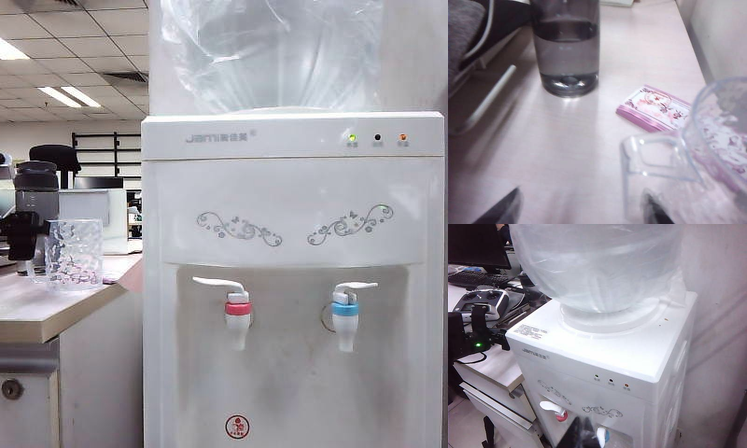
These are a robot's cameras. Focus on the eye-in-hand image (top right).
Question: What's the distance between point (588, 184) and the pink card at (653, 107) (centimeters)?
Answer: 10.6 cm

Question: Judging from the image, how far is point (738, 65) from point (468, 201) (centimeters)?
Answer: 31.0 cm

Question: Need depth of the pink card at (653, 107) from the camera. In centimeters, please.
Answer: 22.3 cm

